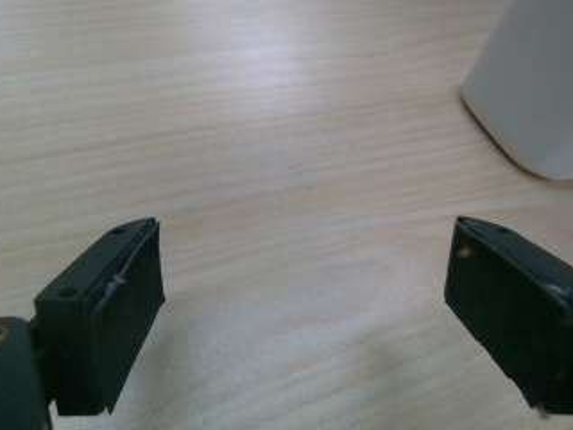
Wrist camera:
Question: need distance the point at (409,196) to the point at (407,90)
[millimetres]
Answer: ~63 millimeters.

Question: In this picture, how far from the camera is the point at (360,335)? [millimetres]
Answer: ~121 millimeters.

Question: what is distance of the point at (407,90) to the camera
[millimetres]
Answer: ~187 millimeters.

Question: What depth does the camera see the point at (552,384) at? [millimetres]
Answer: ~67 millimeters.

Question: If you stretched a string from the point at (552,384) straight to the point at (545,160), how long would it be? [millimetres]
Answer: ~116 millimeters.

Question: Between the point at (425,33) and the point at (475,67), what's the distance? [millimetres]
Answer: ~55 millimeters.

